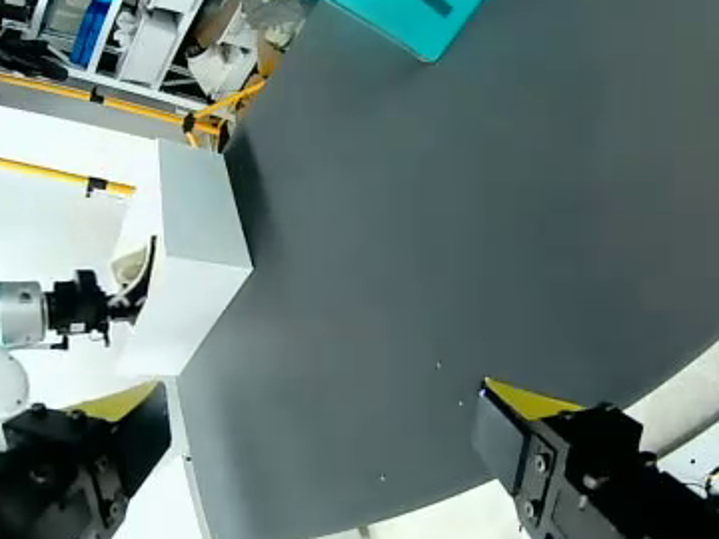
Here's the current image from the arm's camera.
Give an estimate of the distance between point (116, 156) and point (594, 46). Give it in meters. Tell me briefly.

They're about 2.382 metres apart.

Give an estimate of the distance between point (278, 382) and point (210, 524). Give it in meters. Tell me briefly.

They're about 0.397 metres apart.

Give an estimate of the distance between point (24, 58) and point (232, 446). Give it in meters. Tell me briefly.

They're about 2.072 metres apart.

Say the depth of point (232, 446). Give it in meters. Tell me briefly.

0.616 metres.

